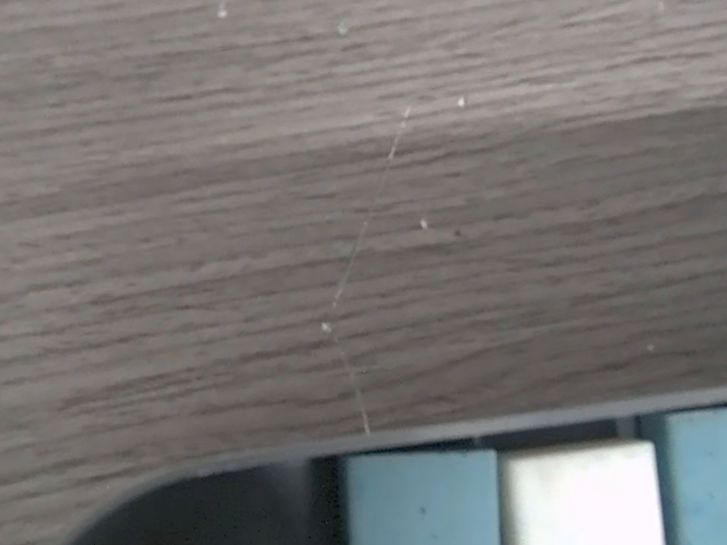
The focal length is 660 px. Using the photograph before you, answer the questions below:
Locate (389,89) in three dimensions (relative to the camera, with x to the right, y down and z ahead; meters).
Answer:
(0.003, -0.029, 0.117)

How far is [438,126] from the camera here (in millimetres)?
119

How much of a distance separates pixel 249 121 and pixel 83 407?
53 mm

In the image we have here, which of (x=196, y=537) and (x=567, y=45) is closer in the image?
(x=196, y=537)

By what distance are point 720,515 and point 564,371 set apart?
1.21 inches

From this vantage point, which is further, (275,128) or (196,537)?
(275,128)

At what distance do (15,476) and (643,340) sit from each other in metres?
0.109

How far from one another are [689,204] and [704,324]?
0.020 meters

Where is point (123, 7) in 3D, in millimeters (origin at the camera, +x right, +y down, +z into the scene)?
(-40, -41, 109)

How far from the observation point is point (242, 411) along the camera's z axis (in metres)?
0.106

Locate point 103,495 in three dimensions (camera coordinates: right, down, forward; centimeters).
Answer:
(-4.3, 3.4, 10.0)

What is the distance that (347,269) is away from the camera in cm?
11.2

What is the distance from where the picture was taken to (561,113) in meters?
0.124

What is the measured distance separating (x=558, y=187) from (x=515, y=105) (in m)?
0.015

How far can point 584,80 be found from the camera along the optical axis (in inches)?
4.94

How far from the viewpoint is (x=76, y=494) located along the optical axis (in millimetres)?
99

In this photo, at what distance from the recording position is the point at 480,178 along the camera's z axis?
11.9 centimetres

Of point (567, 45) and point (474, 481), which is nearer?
point (474, 481)

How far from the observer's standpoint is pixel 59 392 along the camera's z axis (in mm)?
100

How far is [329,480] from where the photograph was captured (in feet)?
0.321

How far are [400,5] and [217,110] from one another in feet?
0.117
